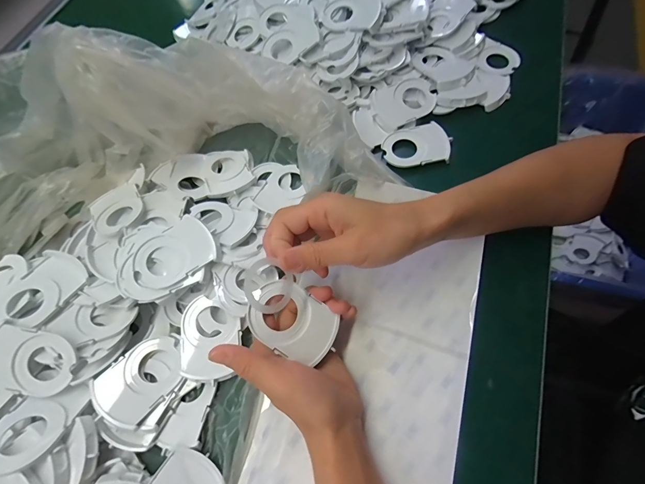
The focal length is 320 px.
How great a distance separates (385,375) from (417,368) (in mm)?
29

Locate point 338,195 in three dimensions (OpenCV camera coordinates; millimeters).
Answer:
(13, -36, 251)

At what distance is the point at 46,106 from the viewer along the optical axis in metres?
0.341

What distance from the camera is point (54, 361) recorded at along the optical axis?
0.287m

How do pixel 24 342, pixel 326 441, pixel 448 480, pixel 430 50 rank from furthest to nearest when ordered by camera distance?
1. pixel 430 50
2. pixel 24 342
3. pixel 448 480
4. pixel 326 441

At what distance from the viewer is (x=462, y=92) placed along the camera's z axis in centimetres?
38.8

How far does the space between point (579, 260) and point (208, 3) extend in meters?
0.903

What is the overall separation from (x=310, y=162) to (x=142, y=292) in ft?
0.676

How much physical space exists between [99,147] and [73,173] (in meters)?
0.054

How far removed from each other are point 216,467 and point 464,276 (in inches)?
10.97

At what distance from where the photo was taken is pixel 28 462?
0.250 meters

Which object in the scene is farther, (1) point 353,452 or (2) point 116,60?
(2) point 116,60

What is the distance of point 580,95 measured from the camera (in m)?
0.756

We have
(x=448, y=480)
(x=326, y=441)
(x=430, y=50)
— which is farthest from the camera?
(x=430, y=50)

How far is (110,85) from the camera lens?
297mm

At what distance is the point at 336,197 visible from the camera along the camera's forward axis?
248 mm

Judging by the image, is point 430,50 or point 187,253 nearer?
point 187,253

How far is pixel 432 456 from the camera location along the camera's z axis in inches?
10.23

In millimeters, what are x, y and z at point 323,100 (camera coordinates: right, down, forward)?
(1, -147, 335)

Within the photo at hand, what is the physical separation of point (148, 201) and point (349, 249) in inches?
10.15

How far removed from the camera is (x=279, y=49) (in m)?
0.442

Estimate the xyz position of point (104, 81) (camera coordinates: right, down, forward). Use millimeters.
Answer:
(-193, -143, 291)

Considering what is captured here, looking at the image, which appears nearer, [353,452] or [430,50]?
[353,452]
